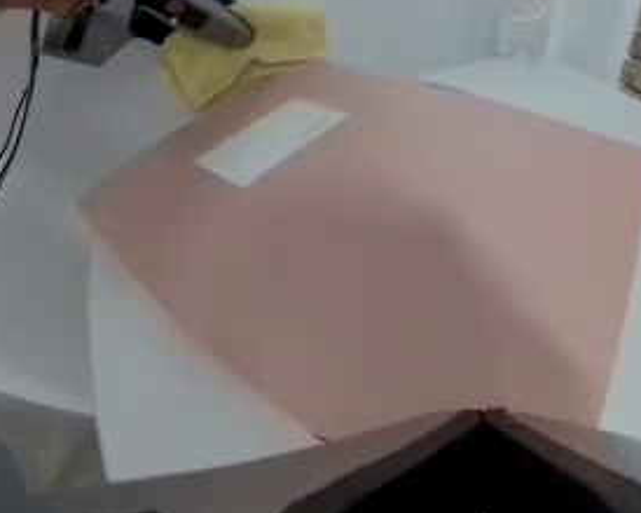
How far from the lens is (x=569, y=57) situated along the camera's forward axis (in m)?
0.401

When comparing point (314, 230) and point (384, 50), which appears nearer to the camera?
point (314, 230)

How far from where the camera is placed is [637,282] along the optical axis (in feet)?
0.524

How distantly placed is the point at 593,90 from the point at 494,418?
0.449m

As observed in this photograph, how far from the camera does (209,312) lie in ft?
0.538

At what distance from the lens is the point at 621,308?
0.107 metres

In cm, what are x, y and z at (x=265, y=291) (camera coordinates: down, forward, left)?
(1.5, 16.3, 2.4)

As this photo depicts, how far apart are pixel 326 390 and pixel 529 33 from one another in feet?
1.513

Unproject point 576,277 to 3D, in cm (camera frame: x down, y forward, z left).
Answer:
(1.1, 12.4, -10.7)

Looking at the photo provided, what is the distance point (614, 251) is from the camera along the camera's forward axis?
4.85 inches

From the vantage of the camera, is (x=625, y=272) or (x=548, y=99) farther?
(x=548, y=99)

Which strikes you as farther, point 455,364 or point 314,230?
point 314,230

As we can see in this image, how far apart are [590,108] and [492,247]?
314mm

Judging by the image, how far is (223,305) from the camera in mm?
164

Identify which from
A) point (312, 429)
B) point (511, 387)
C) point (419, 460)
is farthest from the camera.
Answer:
point (312, 429)

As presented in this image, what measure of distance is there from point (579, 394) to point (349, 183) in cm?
15.2

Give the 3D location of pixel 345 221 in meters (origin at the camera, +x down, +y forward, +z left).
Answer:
(-0.017, 0.178, -0.011)

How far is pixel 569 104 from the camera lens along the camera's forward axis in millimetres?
309

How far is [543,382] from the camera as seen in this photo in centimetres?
10.7

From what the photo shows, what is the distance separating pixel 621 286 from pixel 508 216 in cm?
6.4

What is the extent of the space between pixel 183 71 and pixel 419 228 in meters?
0.293

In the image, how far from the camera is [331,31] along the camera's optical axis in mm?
443

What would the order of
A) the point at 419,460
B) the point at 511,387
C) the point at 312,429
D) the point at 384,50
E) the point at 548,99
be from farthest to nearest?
the point at 384,50, the point at 548,99, the point at 312,429, the point at 511,387, the point at 419,460
